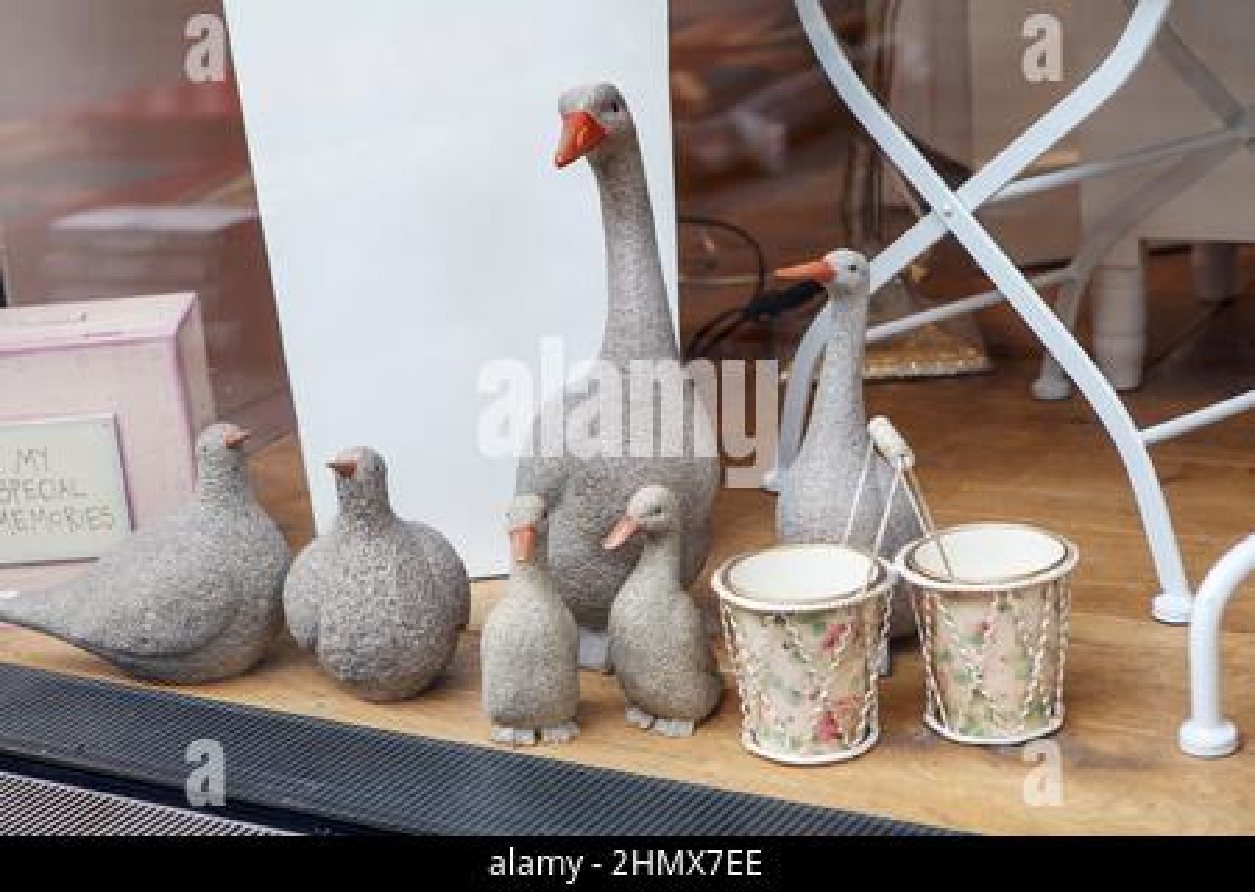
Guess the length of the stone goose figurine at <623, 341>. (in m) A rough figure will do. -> approx. 0.4 meters
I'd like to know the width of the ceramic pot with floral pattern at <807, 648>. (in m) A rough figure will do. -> approx. 0.1 meters
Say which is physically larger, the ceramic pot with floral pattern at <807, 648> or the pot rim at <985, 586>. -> the ceramic pot with floral pattern
